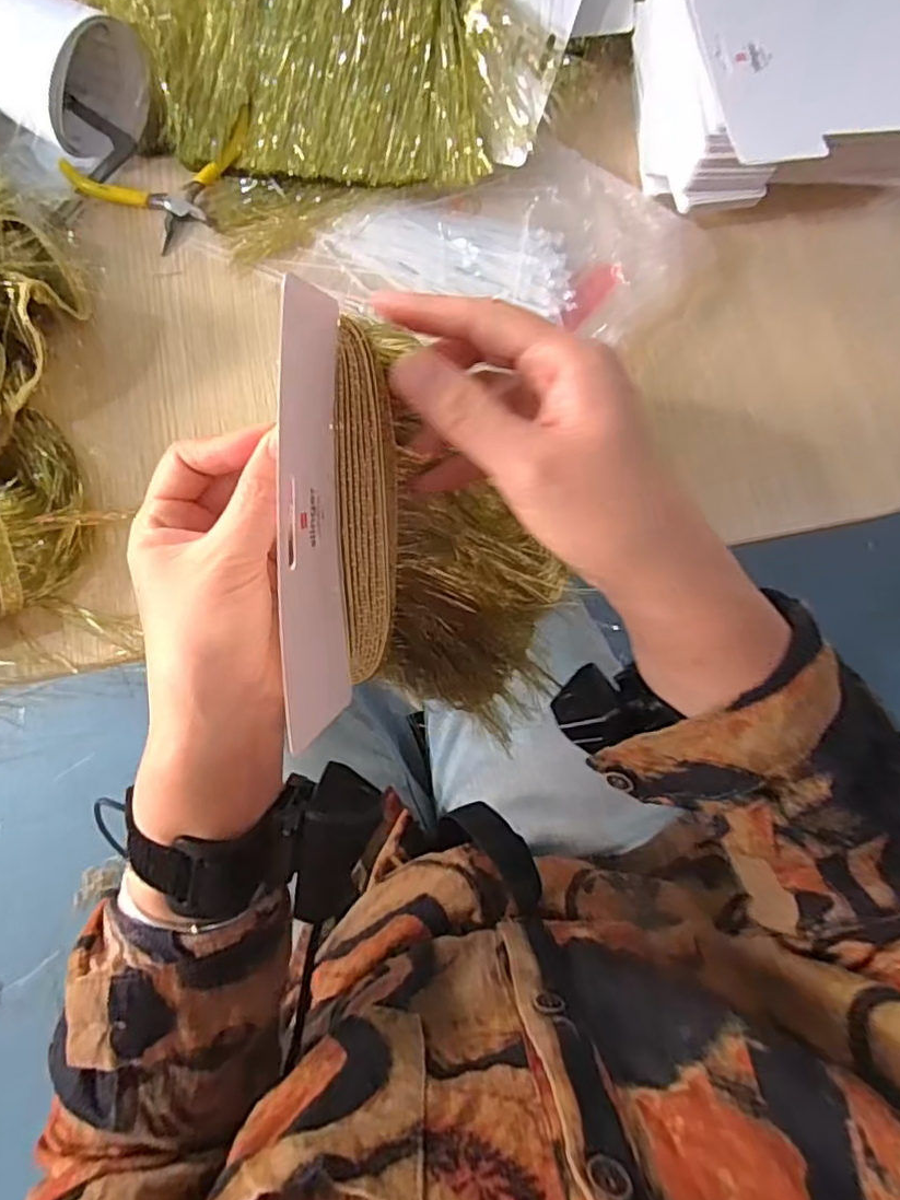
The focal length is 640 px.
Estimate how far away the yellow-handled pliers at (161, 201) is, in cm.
43.7
